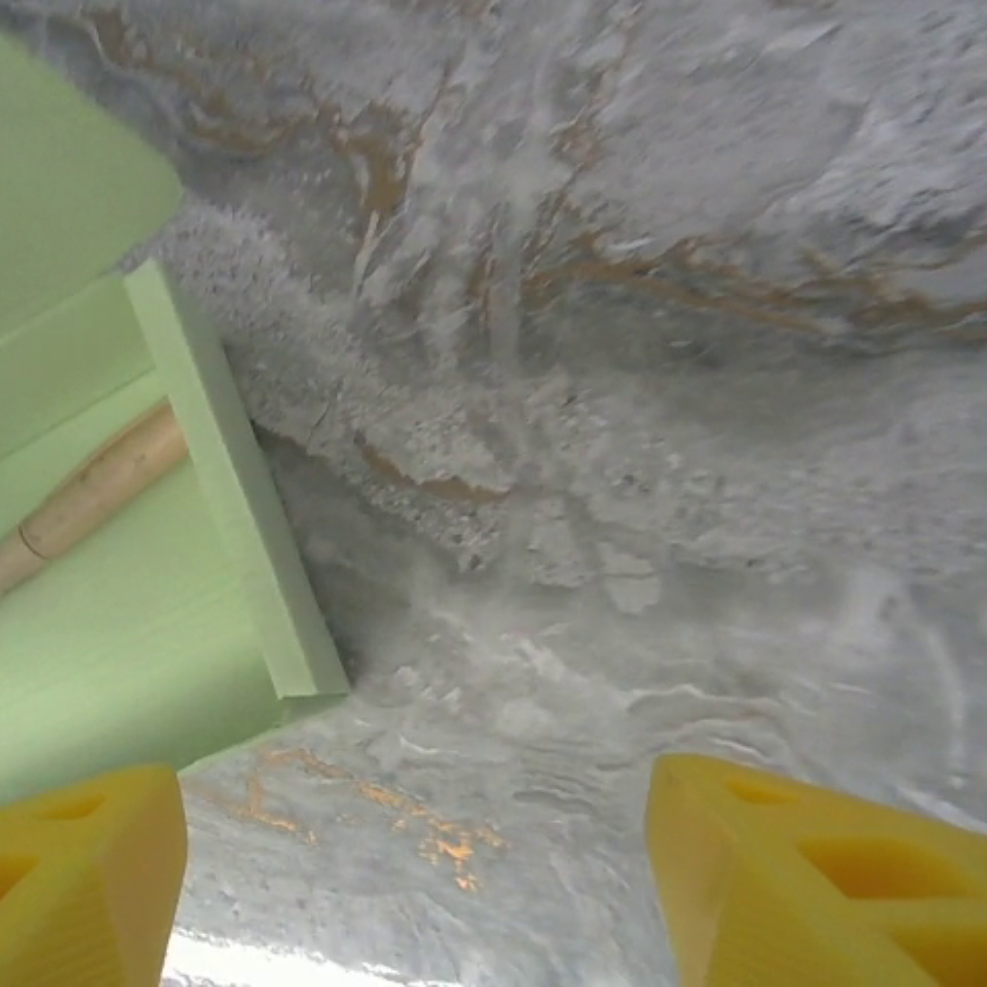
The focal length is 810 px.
Does the hand show up to the left of the stick at pixel (13, 554) in the frame?
A. No
B. Yes

A. No

Does shifting the gripper leftward increase its distance from the box at pixel (54, 656)?
A. No
B. Yes

A. No

